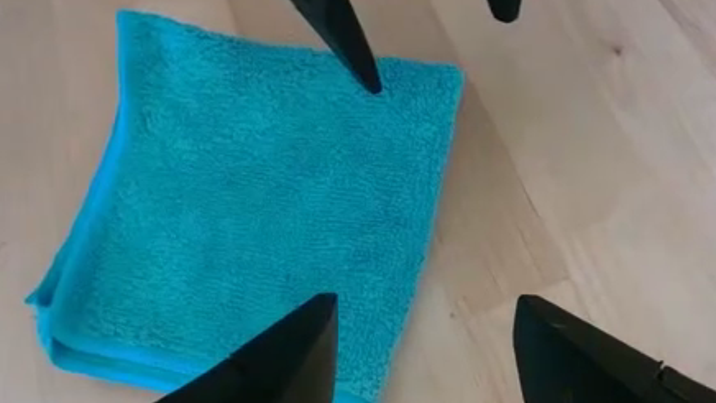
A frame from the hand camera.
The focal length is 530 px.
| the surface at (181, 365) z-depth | 20 centimetres |
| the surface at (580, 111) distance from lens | 23 centimetres |
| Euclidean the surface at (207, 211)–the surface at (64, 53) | 14 centimetres |
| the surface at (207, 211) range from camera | 22 centimetres |
